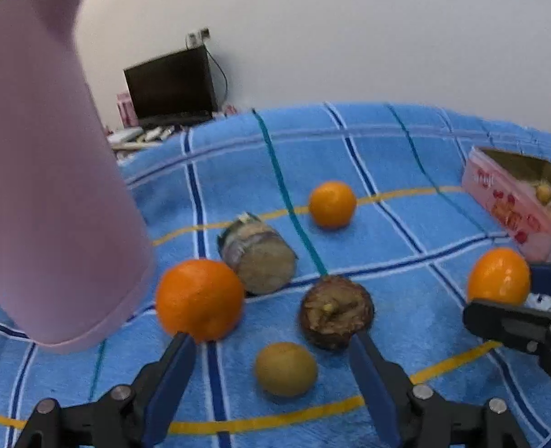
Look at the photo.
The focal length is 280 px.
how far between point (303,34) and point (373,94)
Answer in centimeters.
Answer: 47.3 cm
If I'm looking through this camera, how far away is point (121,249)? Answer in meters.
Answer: 0.159 m
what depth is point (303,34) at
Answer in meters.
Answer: 1.195 m
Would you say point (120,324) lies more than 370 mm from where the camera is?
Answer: Nope
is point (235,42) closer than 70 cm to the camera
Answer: Nope
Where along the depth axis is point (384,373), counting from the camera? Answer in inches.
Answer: 3.1 in
